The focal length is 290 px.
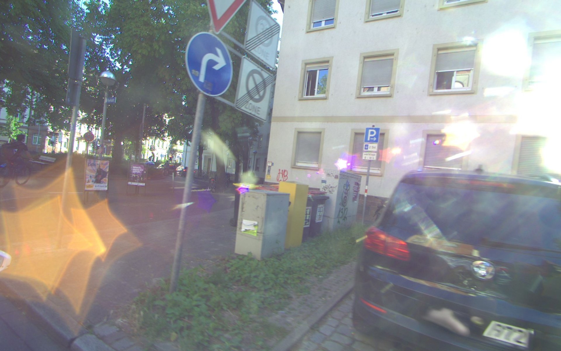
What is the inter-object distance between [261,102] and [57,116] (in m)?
23.8

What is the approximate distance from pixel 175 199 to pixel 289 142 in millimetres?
5595

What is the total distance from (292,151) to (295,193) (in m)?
8.22

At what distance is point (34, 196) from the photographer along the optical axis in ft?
27.6

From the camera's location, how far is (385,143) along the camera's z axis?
11245 millimetres

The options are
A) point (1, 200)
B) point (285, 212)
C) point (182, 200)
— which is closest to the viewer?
point (285, 212)

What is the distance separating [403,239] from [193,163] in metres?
52.2

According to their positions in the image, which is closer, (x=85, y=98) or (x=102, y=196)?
(x=102, y=196)

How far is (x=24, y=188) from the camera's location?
10.2 metres

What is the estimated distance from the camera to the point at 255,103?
3616 millimetres

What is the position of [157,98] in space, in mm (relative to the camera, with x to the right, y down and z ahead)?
(-5799, -3809, 13399)

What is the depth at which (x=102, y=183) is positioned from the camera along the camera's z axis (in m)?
8.49

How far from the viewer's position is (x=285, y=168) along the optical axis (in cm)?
1357

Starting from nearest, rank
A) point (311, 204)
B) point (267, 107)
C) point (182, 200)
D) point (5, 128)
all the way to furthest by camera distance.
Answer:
point (267, 107) < point (311, 204) < point (182, 200) < point (5, 128)

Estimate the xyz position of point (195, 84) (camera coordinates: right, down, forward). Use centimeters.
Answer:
(-82, -90, 273)

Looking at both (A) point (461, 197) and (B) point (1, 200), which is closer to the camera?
(A) point (461, 197)

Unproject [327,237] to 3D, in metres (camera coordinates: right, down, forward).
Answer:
(0.99, 1.13, 6.28)

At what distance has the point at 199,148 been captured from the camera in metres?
45.9

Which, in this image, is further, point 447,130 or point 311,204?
point 447,130

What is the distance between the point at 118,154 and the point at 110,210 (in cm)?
1953

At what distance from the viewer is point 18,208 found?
6.79 metres

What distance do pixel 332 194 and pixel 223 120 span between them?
7.74 metres

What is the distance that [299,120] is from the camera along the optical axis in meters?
13.2
